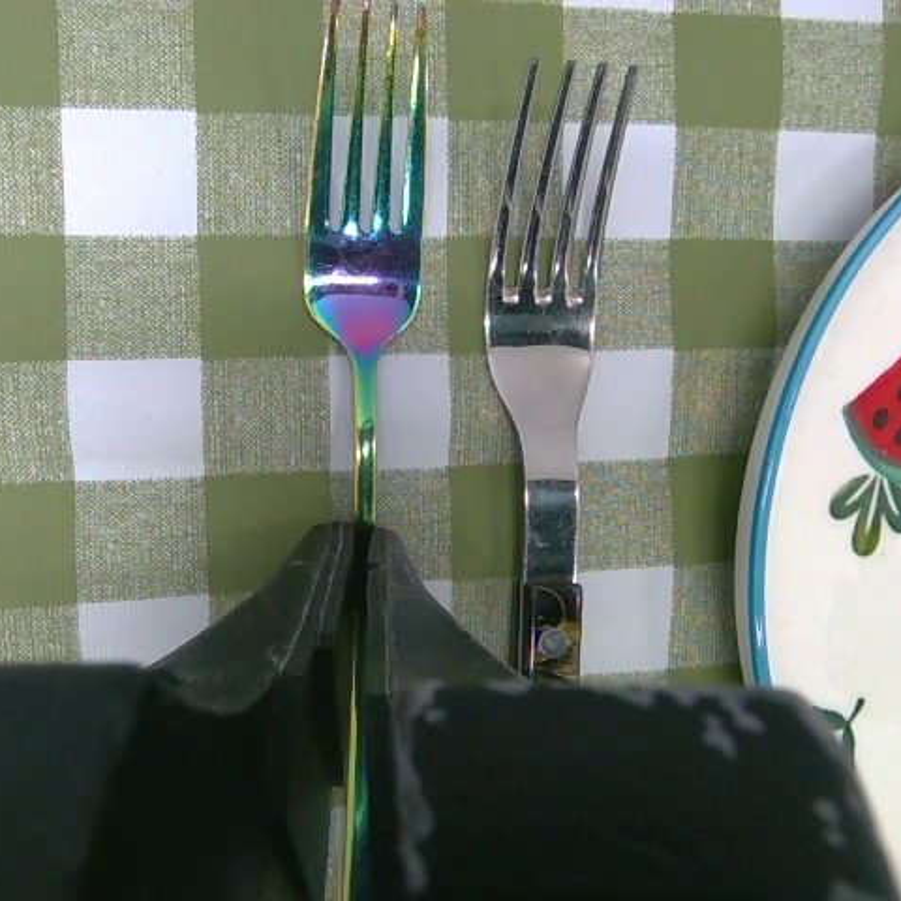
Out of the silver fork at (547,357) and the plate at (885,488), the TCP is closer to the silver fork.
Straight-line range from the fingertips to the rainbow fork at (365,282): 5.1 cm.
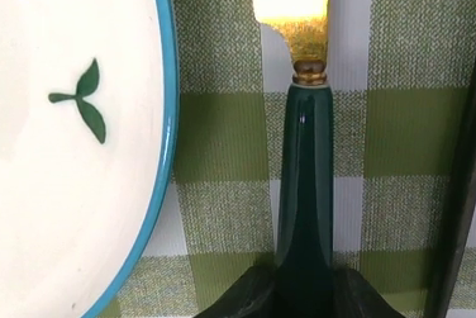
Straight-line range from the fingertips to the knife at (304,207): 3.9 cm.
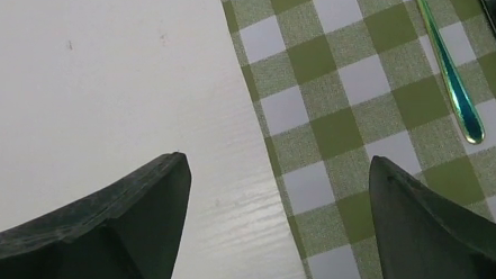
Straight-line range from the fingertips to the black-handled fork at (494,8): 16.4 cm.
